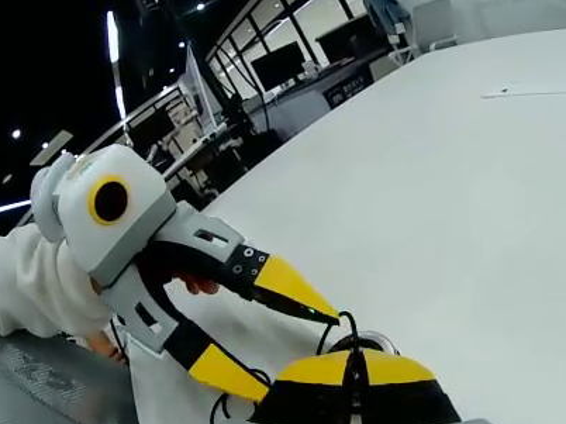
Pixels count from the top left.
estimated depth of point (199, 313) ... 0.292m
shallower of point (213, 310) and point (500, 341) ... Point (500, 341)
range to point (278, 123) ... 2.598m
